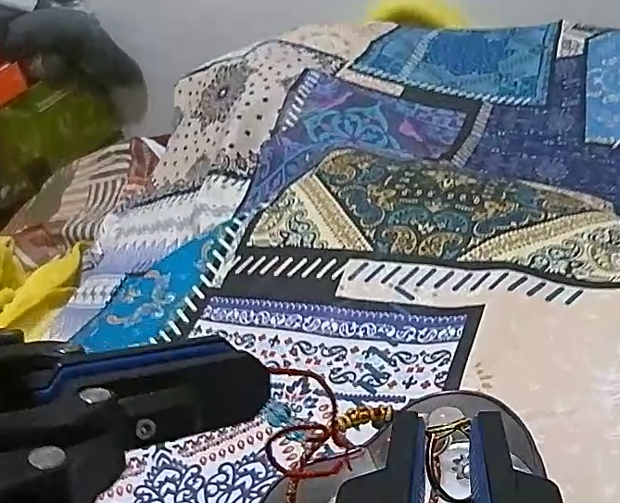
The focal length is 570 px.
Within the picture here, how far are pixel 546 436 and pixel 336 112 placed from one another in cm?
45.4

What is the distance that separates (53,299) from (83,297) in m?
0.043

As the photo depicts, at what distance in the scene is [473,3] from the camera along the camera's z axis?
129.4 cm

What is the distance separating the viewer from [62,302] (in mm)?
626

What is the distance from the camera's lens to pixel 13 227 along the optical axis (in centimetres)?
119.9

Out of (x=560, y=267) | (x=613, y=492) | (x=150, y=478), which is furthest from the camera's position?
(x=560, y=267)

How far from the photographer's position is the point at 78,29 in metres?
1.575

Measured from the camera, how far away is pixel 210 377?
137mm

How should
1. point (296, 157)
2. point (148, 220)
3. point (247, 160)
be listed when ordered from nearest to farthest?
point (296, 157)
point (247, 160)
point (148, 220)

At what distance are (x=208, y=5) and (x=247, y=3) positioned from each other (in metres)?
0.132

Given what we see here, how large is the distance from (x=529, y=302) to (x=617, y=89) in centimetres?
44.9

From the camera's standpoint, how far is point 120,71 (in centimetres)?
172.7

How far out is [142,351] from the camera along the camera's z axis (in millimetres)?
144

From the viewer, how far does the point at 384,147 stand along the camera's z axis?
57.1cm

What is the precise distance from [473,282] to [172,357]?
0.193 metres

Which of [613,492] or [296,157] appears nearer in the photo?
[613,492]

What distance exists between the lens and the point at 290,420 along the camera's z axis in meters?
0.264

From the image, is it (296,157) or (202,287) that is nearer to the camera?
(202,287)

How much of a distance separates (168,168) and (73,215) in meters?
0.491

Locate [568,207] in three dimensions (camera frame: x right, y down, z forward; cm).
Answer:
(16.1, -3.0, 33.4)

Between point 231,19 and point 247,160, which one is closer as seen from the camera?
point 247,160

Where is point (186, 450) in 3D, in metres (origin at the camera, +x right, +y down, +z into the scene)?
(-0.064, 0.096, 0.269)

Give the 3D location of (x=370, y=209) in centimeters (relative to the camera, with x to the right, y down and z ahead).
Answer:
(3.7, -2.6, 35.9)
